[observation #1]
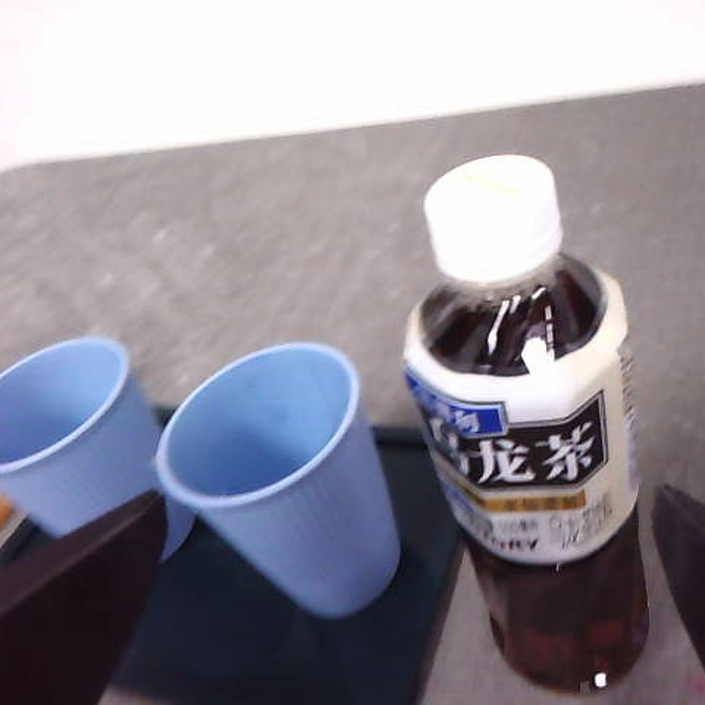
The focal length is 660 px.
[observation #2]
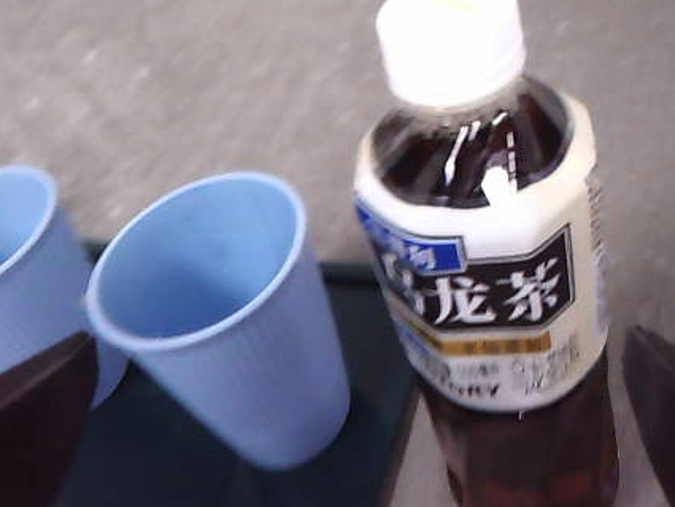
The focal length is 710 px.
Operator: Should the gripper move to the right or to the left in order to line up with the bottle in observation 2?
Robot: Right.
